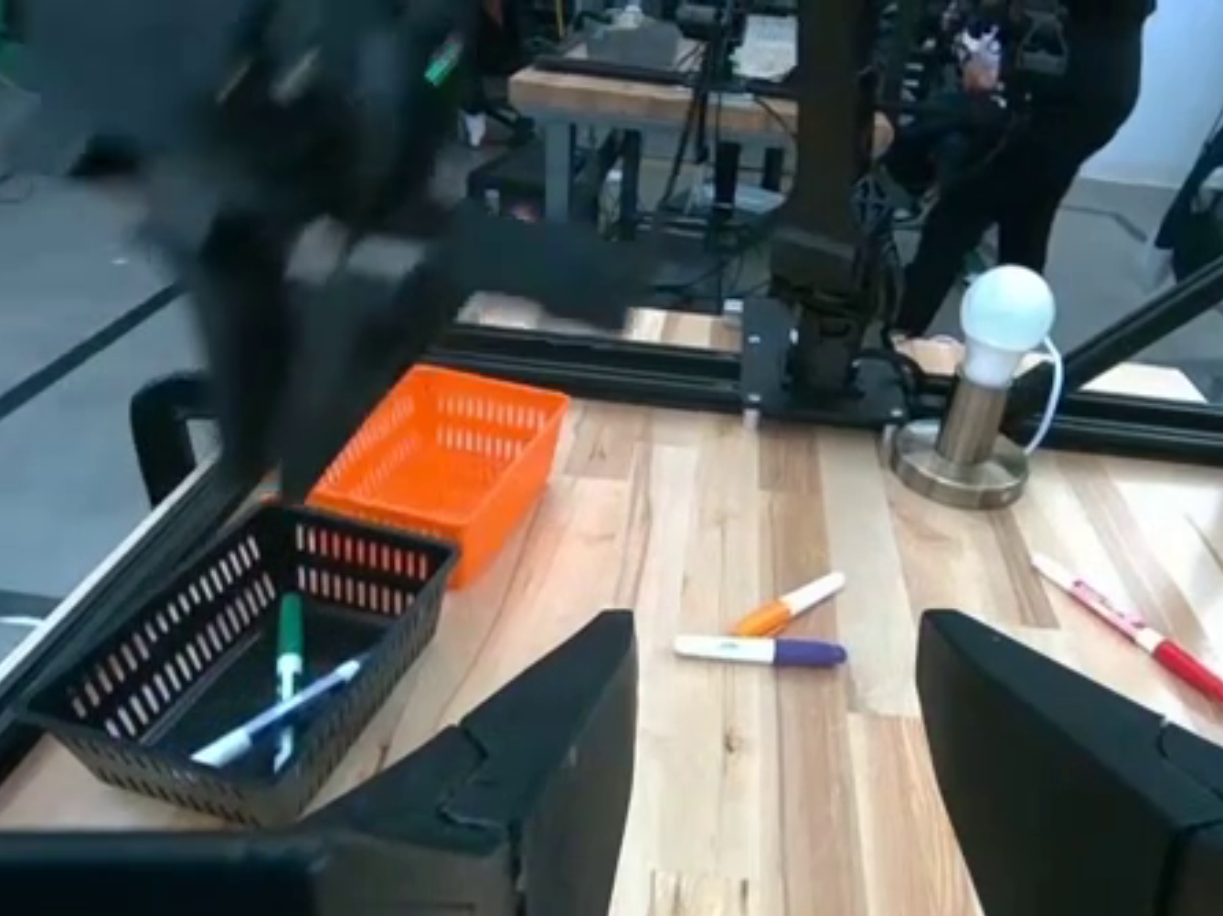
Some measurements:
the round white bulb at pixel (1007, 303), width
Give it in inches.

2.1 inches

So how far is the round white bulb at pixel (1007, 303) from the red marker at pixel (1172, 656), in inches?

9.1 inches

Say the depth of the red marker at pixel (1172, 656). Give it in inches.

19.1 inches

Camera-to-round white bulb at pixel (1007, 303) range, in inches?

21.8 inches

